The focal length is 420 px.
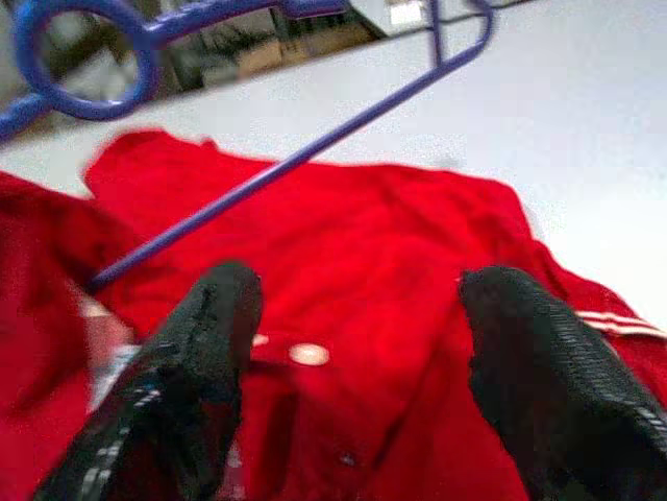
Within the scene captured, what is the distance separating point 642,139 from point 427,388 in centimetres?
27.2

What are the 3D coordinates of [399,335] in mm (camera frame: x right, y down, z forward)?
(34, 43, 202)

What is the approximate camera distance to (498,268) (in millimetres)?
94

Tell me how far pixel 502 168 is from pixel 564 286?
0.448ft

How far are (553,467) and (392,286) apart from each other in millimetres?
171

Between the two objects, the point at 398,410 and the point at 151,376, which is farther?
the point at 398,410

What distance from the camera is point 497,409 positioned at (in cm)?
8.3

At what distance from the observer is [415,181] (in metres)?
0.311

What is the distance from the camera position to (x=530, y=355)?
0.071 meters

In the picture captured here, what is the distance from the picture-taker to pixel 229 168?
1.341ft

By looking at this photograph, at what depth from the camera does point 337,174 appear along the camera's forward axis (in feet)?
1.132

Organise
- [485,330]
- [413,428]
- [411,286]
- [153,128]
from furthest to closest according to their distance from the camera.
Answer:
[153,128], [411,286], [413,428], [485,330]

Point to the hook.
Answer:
(77, 48)

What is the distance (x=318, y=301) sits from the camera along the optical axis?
0.237 meters

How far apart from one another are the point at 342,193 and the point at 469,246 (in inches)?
4.46

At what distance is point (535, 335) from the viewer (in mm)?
71

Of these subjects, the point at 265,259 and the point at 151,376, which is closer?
the point at 151,376

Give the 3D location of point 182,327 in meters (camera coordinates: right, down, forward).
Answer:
(-0.025, 0.013, 0.070)
